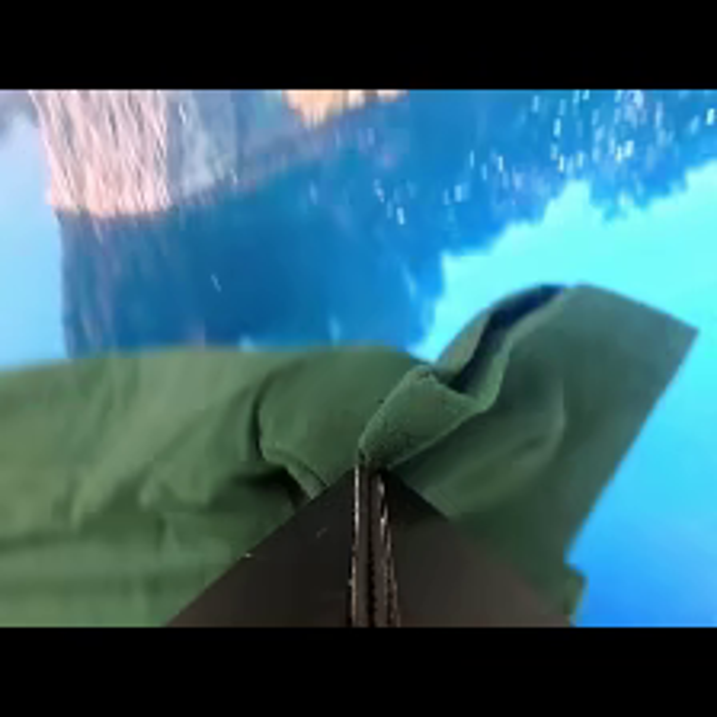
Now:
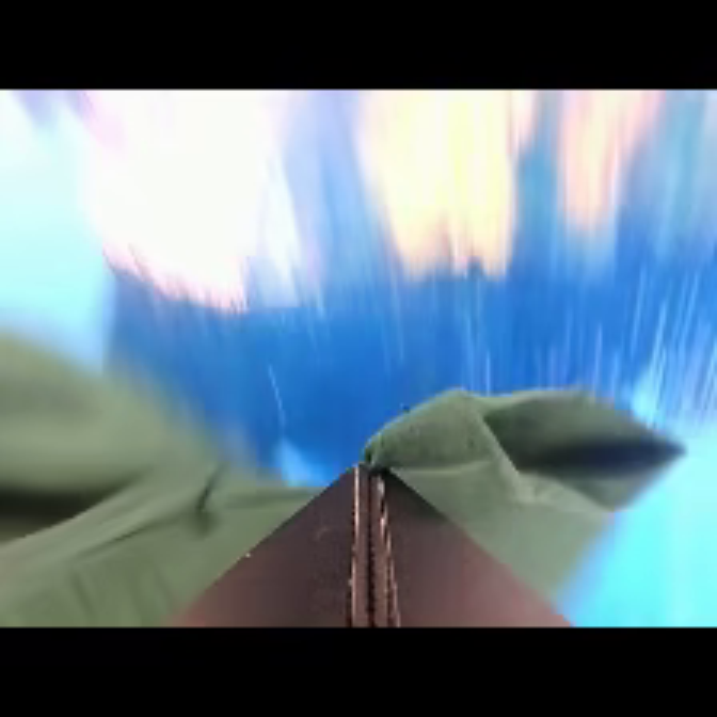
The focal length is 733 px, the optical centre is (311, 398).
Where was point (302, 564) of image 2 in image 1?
on the gripper
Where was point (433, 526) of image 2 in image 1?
on the gripper
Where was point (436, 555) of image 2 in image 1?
on the gripper
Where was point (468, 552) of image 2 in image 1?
on the gripper
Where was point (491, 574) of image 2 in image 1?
on the gripper
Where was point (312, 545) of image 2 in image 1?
on the gripper
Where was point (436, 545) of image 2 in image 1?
on the gripper
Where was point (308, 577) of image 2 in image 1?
on the gripper
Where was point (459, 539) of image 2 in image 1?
on the gripper
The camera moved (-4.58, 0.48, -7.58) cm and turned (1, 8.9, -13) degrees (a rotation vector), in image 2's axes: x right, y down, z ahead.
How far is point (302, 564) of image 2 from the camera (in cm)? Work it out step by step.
Same point in image 1: it moves with the camera, so can't triangulate
Depth ~ 11.2 cm
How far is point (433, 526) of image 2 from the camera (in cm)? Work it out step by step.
Same point in image 1: it moves with the camera, so can't triangulate
Depth ~ 12.8 cm
